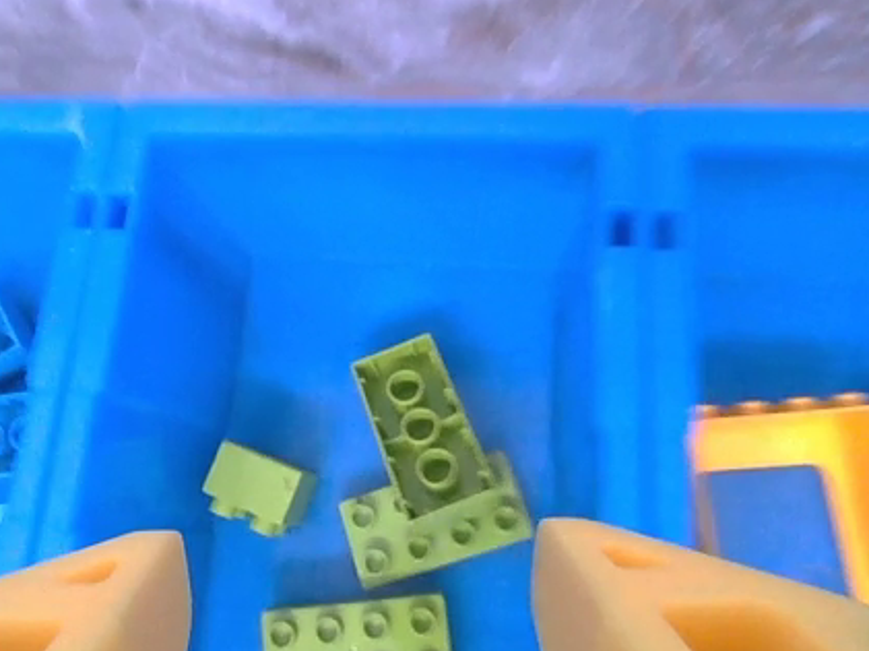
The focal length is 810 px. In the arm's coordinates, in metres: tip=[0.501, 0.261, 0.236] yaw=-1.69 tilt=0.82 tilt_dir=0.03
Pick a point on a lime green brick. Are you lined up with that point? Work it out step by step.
Lime green brick: pixel (364, 649)
Going straight down, the gripper lands at: (452, 562)
Error right in the picture ≈ -0.031 m
Error up in the picture ≈ -0.027 m
Picture right, in the arm's axes = (cos(yaw), sin(yaw)) = (cos(-1.69), sin(-1.69)) = (-0.119, -0.993)
Picture up, in the arm's axes = (-sin(yaw), cos(yaw)) = (0.993, -0.119)
Move = error right × picture right + error up × picture up = -0.031 × (-0.119, -0.993) + (-0.027) × (0.993, -0.119) = (-0.023, 0.034) m
New position = tip + move = (0.501, 0.261) + (-0.023, 0.034) = (0.478, 0.295) m
Length of the move = √((-0.023)² + 0.034²) = 0.041 m
Lined up (within 0.02 m)? 0.041 ≥ 0.02, so no
